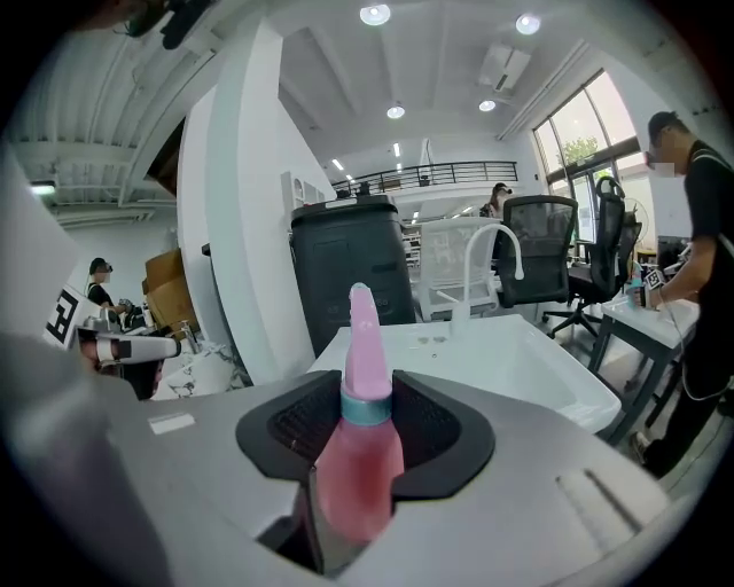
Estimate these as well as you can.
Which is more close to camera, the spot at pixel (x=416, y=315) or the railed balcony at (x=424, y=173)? The spot at pixel (x=416, y=315)
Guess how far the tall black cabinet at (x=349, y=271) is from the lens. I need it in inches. About 29.9 in
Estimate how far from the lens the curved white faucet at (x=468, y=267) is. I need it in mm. About 457 mm
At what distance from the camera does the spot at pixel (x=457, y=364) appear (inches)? About 15.8 in
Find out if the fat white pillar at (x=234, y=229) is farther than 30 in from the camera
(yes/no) No
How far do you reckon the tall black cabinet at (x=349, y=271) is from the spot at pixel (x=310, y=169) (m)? About 2.701 m
